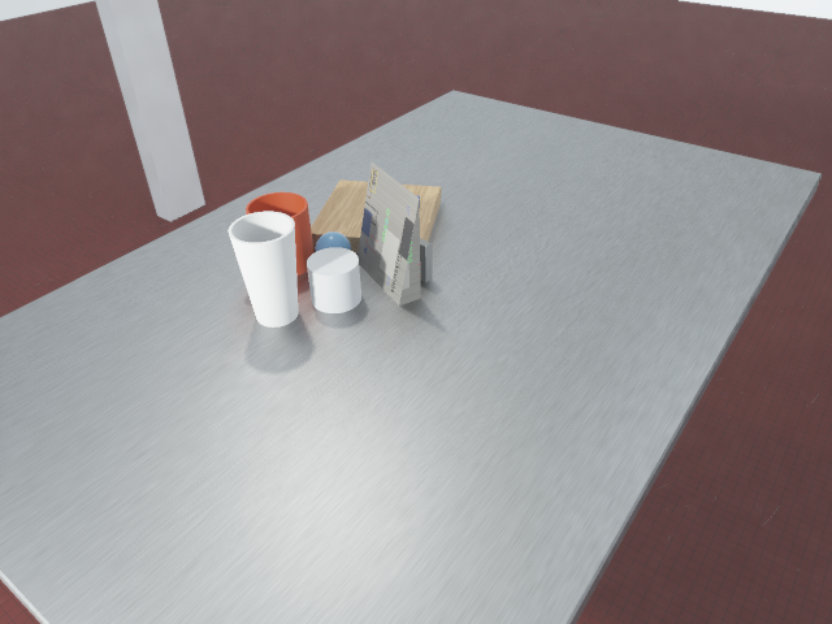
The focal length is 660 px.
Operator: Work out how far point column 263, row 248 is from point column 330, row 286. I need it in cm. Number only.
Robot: 9.3
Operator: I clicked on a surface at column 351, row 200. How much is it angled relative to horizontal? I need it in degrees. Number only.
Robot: 0
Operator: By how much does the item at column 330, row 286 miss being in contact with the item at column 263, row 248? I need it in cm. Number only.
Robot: 1.3
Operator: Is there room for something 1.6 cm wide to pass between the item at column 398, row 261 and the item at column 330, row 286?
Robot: yes
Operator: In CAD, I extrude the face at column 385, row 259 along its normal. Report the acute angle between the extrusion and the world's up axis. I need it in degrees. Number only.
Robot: 77
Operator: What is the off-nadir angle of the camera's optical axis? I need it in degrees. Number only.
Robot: 53
